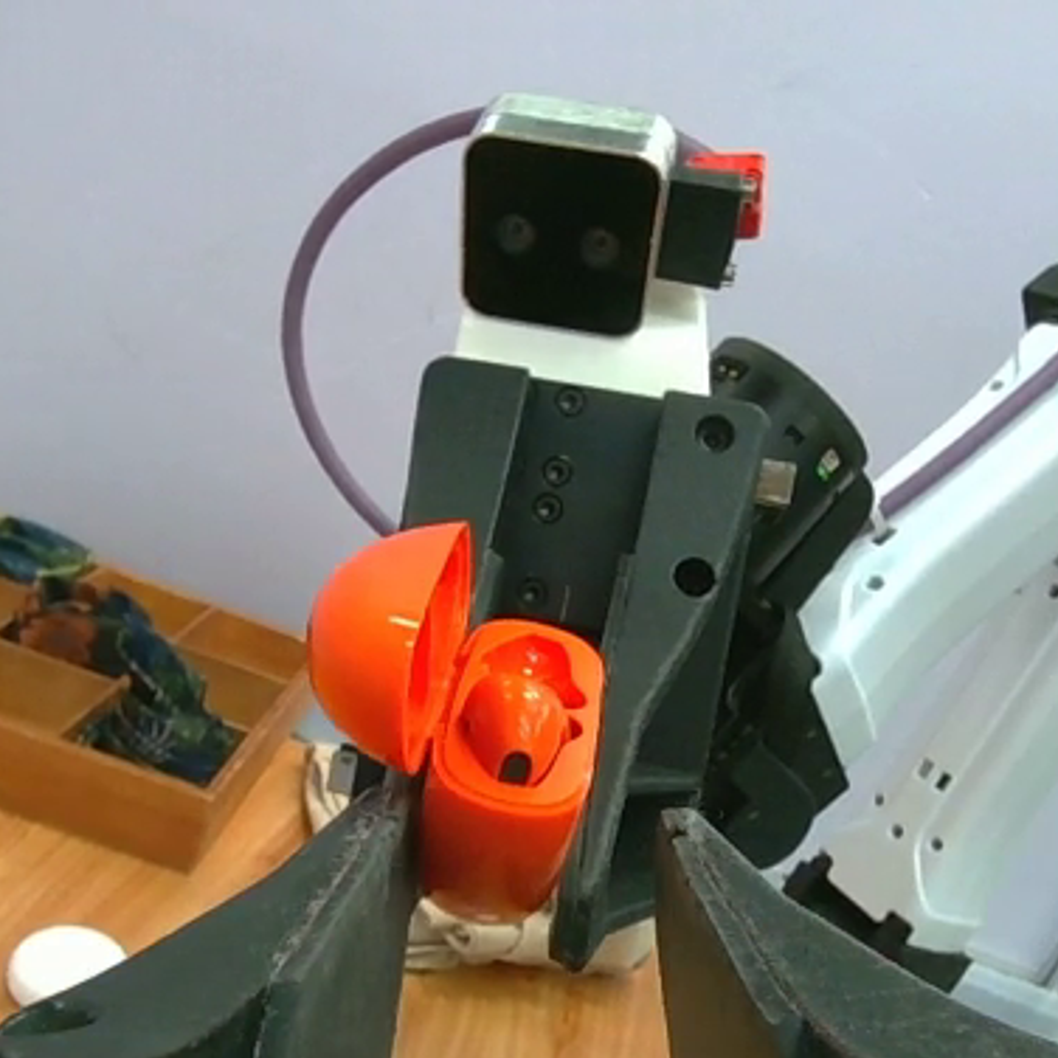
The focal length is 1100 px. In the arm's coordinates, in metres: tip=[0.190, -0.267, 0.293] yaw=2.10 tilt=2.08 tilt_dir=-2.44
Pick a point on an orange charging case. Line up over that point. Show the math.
Orange charging case: pixel (493, 704)
Spot straight below the gripper: (526, 821)
Error right in the picture ≈ -0.010 m
Error up in the picture ≈ -0.005 m (as if seen from straight overhead; perspective puts the point's pixel above the landing spot)
Picture right, in the arm's axes = (cos(yaw), sin(yaw)) = (cos(2.10), sin(2.10)) = (-0.505, 0.863)
Picture up, in the arm's axes = (-sin(yaw), cos(yaw)) = (-0.863, -0.505)
Move = error right × picture right + error up × picture up = -0.010 × (-0.505, 0.863) + (-0.005) × (-0.863, -0.505) = (0.009, -0.006) m
Target = tip + move = (0.190, -0.267) + (0.009, -0.006) = (0.199, -0.273) m
Length of the move = √(0.009² + (-0.006)²) = 0.011 m
Lined up before moving (within 0.02 m)? 0.011 < 0.02, so yes
